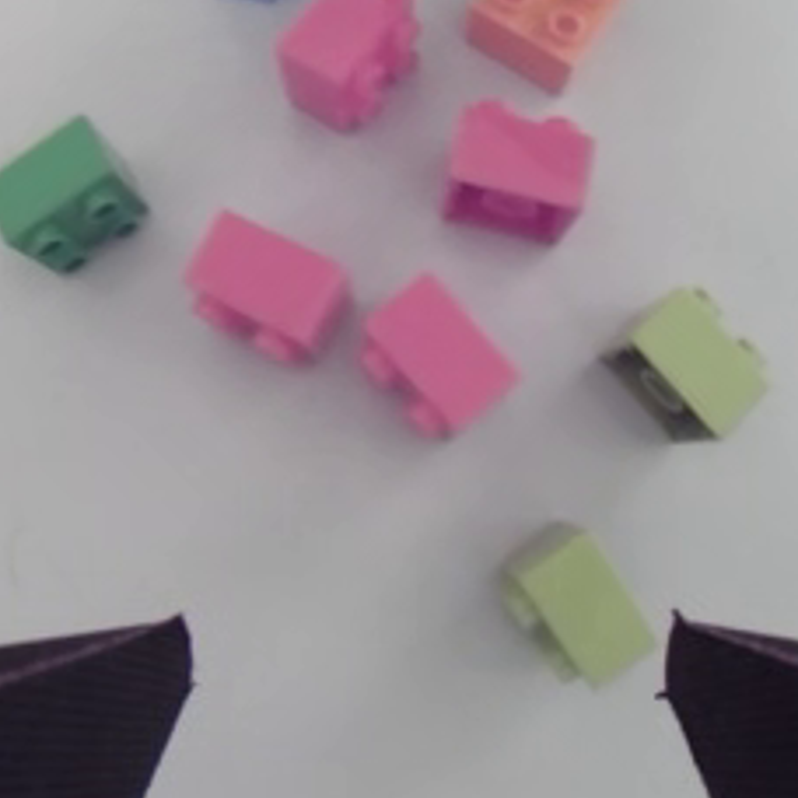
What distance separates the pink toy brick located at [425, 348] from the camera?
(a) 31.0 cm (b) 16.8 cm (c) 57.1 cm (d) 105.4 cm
(b) 16.8 cm
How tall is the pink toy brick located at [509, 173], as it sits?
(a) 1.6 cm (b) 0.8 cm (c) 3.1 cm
(c) 3.1 cm
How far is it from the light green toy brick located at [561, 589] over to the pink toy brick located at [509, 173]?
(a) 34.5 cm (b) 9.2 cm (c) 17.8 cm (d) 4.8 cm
(b) 9.2 cm
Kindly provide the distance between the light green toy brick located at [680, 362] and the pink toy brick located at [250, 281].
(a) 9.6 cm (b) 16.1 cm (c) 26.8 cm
(a) 9.6 cm
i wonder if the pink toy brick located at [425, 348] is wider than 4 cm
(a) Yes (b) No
(b) No
